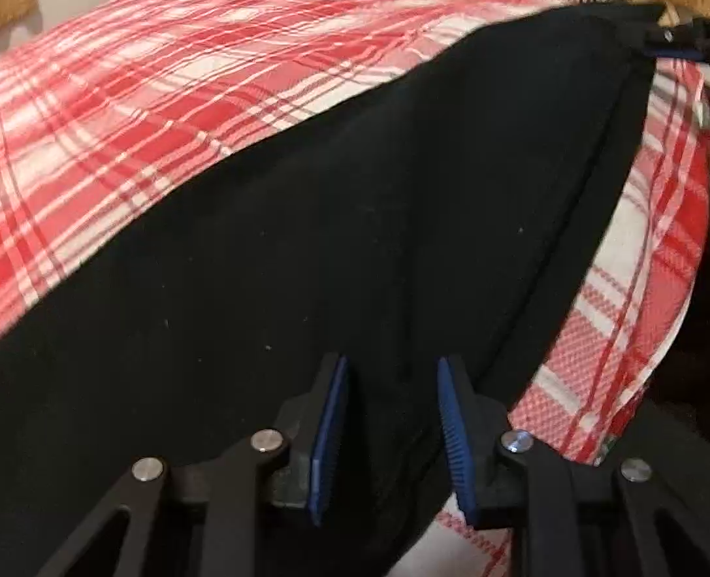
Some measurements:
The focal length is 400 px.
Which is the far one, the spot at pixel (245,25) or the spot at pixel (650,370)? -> The spot at pixel (245,25), I'd say.
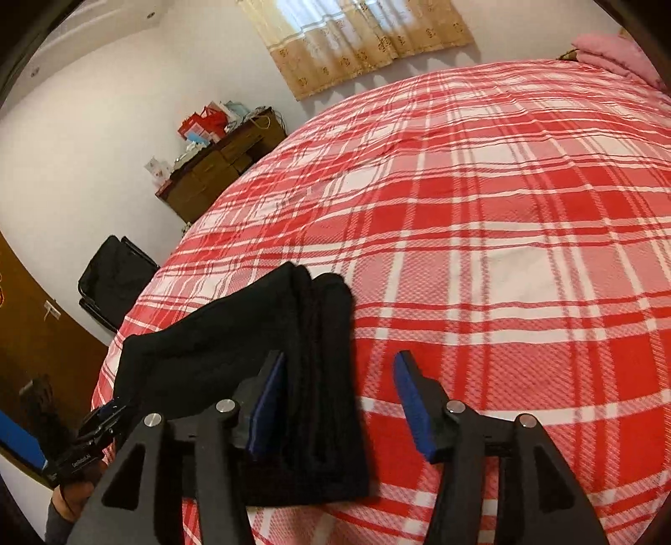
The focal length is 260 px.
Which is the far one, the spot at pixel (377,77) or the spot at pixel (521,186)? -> The spot at pixel (377,77), I'd say.
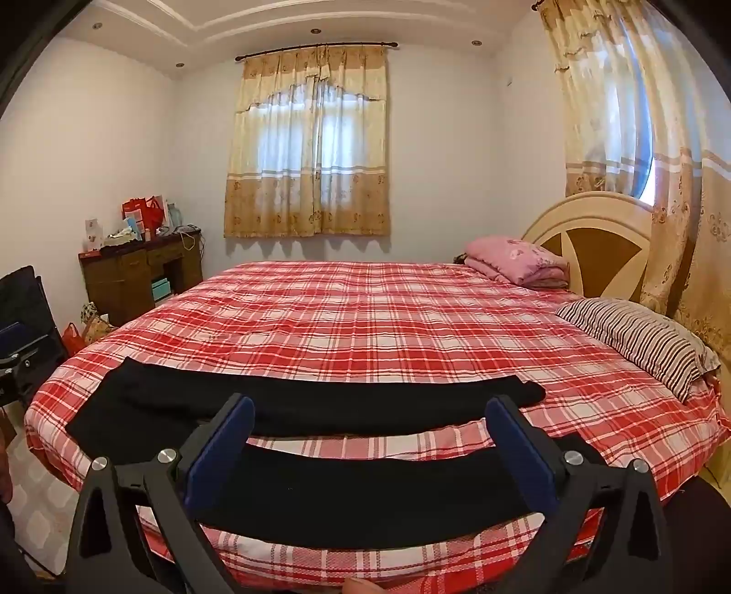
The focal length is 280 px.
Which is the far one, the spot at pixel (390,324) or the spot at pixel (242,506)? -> The spot at pixel (390,324), I'd say.
